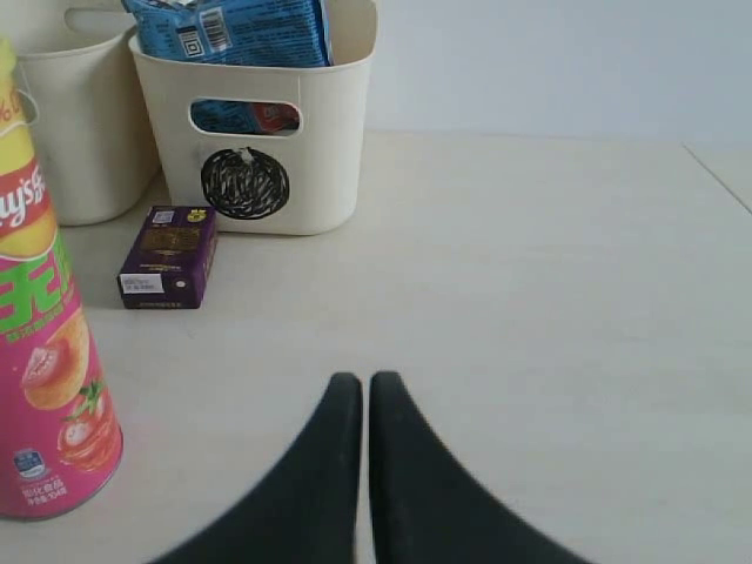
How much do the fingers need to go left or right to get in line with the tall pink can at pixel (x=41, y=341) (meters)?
left 0.126 m

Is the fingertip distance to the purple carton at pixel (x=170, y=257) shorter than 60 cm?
yep

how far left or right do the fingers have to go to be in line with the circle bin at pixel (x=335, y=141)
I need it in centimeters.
left 2.4 cm

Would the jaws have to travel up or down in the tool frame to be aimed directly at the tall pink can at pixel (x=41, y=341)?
down

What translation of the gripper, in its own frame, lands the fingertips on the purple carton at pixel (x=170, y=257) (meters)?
left 0.135 m, down 0.067 m, forward 0.272 m

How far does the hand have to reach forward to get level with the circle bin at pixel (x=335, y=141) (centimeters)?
33.0 cm

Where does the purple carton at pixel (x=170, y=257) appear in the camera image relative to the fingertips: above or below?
above

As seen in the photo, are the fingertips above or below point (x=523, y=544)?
above

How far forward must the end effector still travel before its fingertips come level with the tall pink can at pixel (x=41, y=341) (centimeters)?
9.9 cm

